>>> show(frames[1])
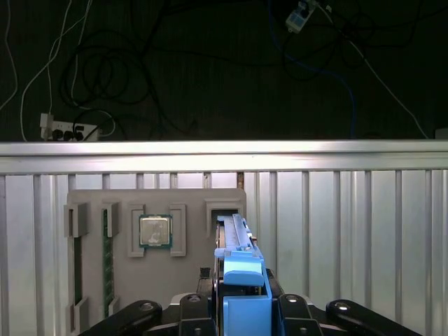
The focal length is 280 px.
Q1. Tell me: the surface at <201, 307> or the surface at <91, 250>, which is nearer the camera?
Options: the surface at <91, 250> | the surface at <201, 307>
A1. the surface at <201, 307>

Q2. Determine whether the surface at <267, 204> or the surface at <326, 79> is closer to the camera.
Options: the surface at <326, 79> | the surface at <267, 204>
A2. the surface at <267, 204>

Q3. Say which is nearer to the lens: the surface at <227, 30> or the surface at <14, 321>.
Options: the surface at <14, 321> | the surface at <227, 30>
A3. the surface at <14, 321>

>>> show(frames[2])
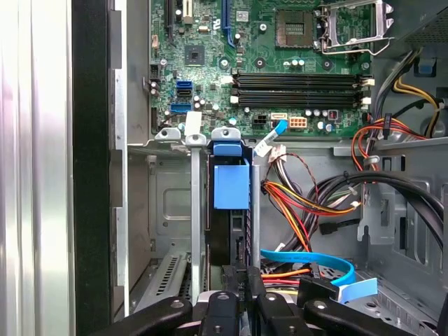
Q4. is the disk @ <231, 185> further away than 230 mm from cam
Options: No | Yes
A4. No

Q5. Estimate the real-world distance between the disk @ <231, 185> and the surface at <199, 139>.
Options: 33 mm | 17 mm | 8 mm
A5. 33 mm

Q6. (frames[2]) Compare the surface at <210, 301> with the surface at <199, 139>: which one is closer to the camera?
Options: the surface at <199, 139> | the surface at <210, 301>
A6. the surface at <210, 301>

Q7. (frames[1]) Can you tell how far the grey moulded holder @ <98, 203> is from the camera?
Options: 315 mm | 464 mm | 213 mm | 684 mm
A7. 315 mm

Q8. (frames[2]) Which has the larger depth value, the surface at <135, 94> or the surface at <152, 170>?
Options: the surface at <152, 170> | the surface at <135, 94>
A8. the surface at <152, 170>

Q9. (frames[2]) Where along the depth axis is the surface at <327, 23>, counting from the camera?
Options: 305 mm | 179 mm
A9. 305 mm

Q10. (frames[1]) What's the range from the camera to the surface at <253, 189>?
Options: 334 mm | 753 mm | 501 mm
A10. 334 mm

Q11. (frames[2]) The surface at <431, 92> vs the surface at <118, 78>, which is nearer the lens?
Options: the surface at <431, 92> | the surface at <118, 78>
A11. the surface at <118, 78>

